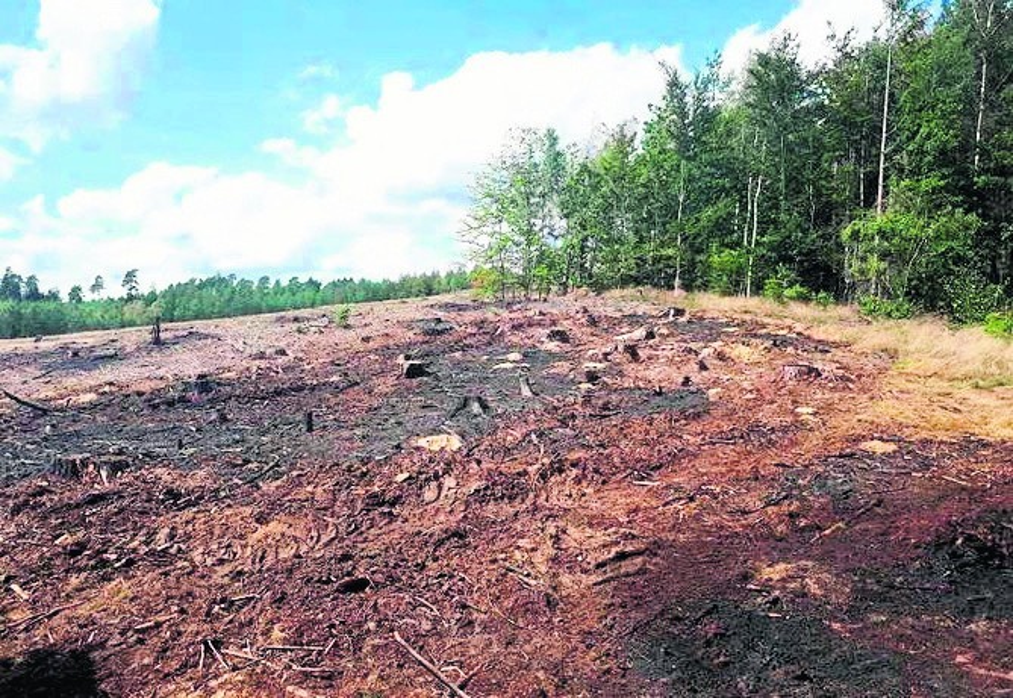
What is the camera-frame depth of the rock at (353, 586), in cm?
431.6
